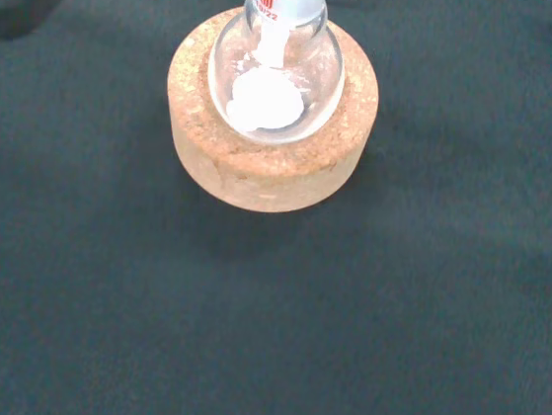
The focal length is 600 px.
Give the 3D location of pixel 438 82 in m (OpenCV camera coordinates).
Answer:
(0.072, -0.055, 0.268)

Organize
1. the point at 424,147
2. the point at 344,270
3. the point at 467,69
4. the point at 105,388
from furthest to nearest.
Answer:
the point at 467,69 → the point at 424,147 → the point at 344,270 → the point at 105,388

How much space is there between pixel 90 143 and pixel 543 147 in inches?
7.34

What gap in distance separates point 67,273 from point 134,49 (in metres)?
0.103

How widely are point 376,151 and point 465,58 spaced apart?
68mm

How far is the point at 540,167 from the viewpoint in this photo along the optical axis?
0.831ft

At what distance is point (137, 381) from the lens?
0.199 meters

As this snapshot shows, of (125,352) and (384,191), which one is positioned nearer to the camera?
(125,352)

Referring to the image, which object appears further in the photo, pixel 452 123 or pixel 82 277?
pixel 452 123

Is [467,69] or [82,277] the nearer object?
[82,277]

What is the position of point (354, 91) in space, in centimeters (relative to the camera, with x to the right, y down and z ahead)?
(2.9, -4.3, 22.4)

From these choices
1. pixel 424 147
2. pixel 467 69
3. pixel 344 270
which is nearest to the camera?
pixel 344 270

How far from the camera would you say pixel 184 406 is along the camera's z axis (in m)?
0.197

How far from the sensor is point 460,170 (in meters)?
0.248

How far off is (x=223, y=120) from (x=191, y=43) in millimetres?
37

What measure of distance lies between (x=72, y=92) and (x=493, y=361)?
0.626 ft

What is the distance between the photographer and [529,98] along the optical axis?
0.269 meters

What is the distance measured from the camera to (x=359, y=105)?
22.2 cm

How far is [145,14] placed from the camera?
0.268 meters

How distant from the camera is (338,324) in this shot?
214 millimetres

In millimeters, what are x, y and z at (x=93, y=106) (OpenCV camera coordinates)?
(-74, -41, 244)

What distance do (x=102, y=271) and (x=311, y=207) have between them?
8.1 centimetres

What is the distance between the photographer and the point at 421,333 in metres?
0.216
